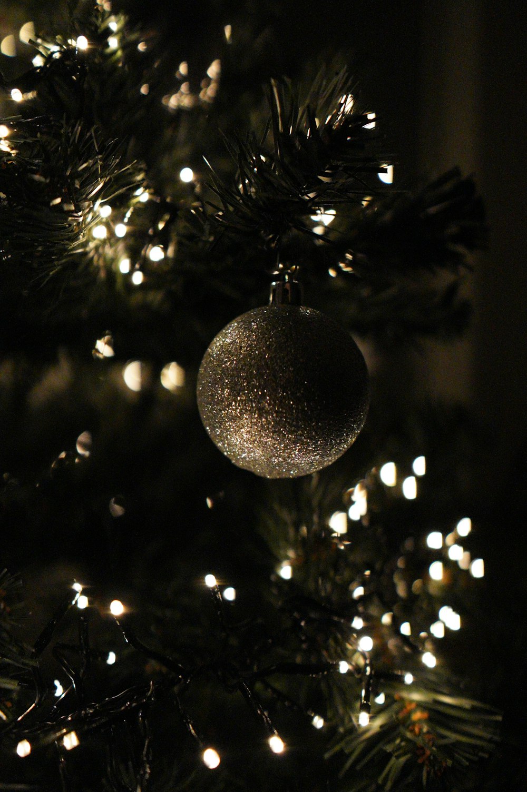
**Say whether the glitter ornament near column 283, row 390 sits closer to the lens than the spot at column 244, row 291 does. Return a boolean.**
True

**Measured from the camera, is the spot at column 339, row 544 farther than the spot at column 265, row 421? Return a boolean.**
True

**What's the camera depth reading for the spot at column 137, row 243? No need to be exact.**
320 millimetres.

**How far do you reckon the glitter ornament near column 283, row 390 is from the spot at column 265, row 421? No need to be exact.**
13 millimetres.

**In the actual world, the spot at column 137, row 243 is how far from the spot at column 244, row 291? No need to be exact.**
58 millimetres.

